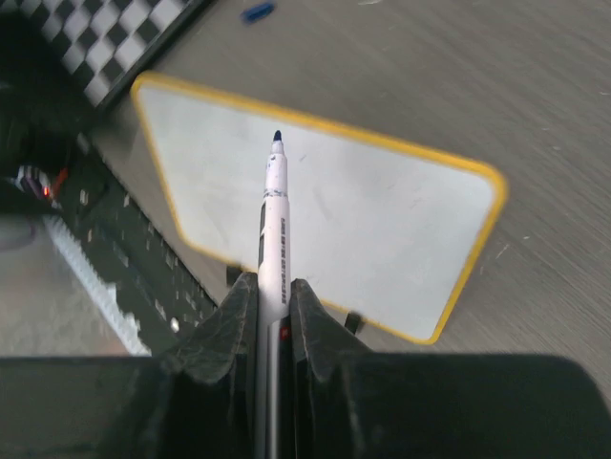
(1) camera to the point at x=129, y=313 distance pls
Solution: It's about 52 cm away.
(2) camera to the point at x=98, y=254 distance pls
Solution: It's about 54 cm away.
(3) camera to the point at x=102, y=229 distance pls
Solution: It's about 54 cm away.
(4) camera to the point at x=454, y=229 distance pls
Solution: It's about 29 cm away.
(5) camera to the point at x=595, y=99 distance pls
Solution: It's about 40 cm away.
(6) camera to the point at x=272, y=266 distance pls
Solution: It's about 12 cm away.
